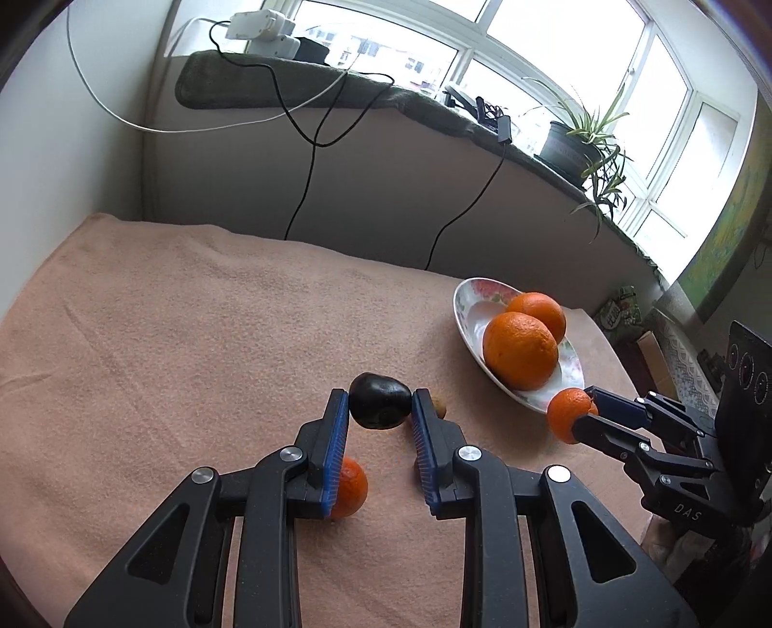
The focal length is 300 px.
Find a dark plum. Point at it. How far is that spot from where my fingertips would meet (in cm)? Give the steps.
Where the fingertips would meet: pixel (379, 398), depth ≈ 13.1 cm
Dark plum: pixel (380, 401), depth ≈ 11.4 cm
Ahead = object depth - fingertip depth = 11.4 - 13.1 = -1.7 cm
Right of the fingertips ≈ 0.0 cm
Down from the fingertips ≈ -0.3 cm
Total distance = √(ahead² + right² + down²) = √((-1.7)² + 0.0² + (-0.3)²) = 1.7 cm
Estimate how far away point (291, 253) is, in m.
0.284
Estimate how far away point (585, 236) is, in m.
0.549
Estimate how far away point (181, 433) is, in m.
0.136
